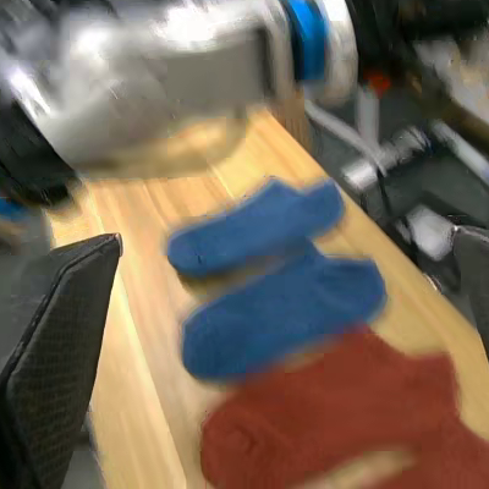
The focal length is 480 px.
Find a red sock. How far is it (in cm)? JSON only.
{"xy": [290, 426], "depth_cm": 32.6}
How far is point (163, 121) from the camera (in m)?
0.239
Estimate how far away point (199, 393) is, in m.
0.364
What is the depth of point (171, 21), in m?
0.233
